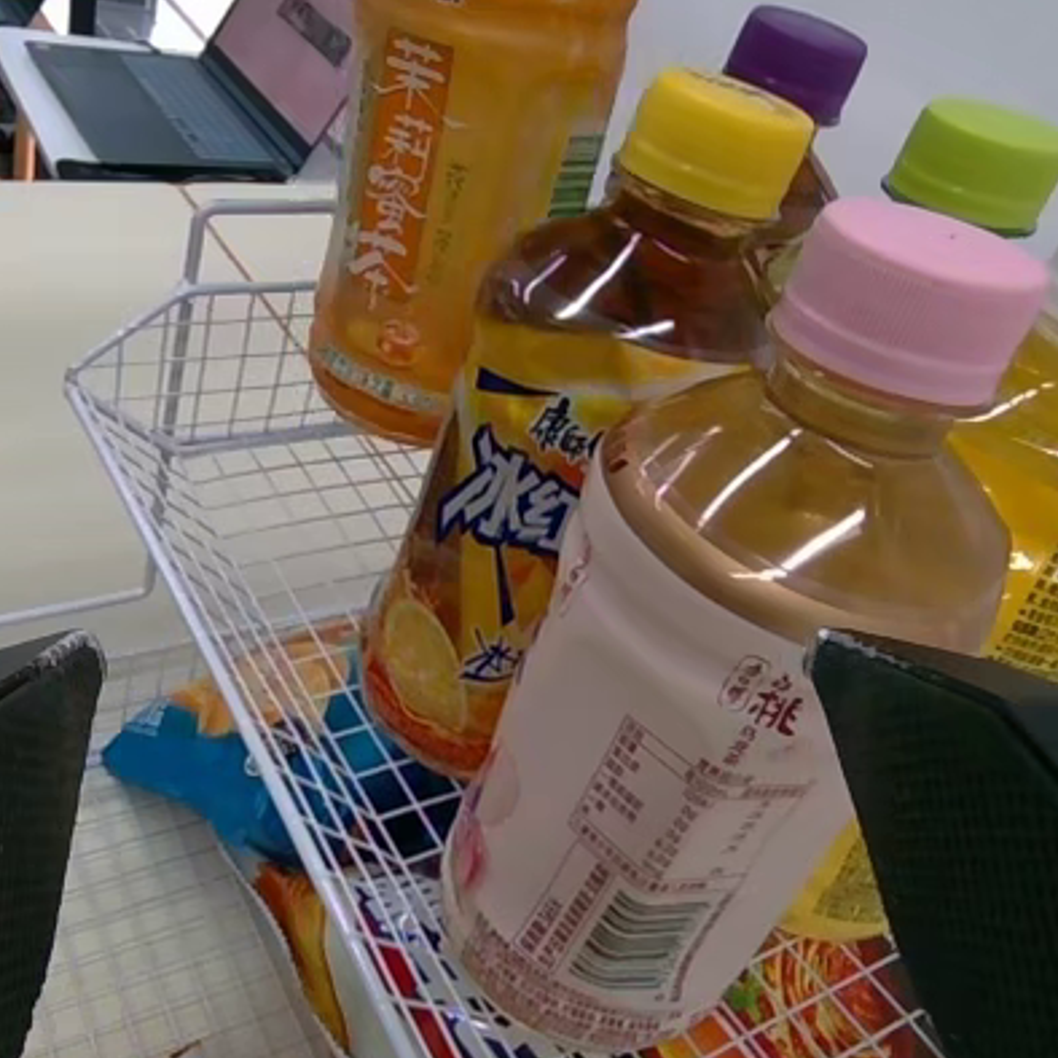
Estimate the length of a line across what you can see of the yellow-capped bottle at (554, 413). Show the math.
Physical size ≈ 14.9 cm
Endpoints: (366, 697), (766, 96)
Apparent size = √((766 - 366)² + (697 - 96)²) = 722 px
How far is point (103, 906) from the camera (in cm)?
36.4
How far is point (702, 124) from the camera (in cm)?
16.9
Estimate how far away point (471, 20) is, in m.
0.208
